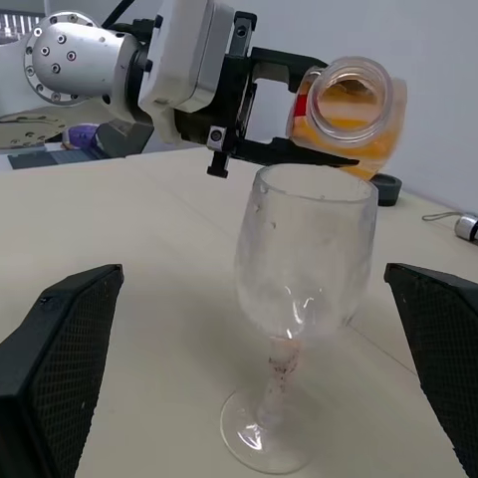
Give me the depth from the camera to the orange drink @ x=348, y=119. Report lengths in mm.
Looking through the camera, the orange drink @ x=348, y=119 is about 203 millimeters away.

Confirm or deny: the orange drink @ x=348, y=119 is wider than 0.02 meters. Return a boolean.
True

